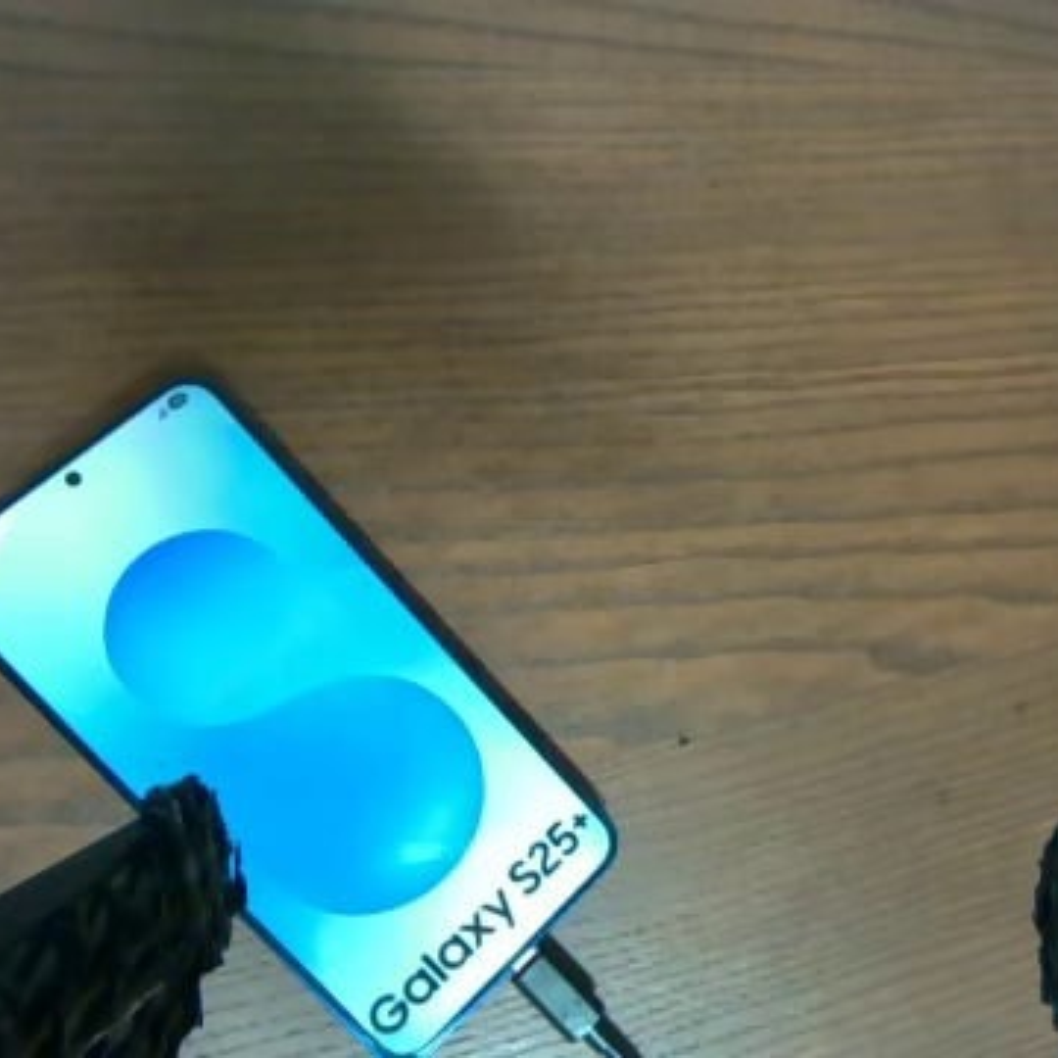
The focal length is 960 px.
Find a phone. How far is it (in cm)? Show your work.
Pixel: (168, 586)
Endpoints: (53, 468), (522, 951)
Apparent size = √((522 − 53)² + (951 − 468)²) = 673 px
Actual size ≈ 15.8 cm
Depth = focal length × actual size / apparent size = 960 × 15.8 / 673 = 22.5 cm
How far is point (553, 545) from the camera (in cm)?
25.5
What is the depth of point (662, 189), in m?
0.279
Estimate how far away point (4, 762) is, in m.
0.212
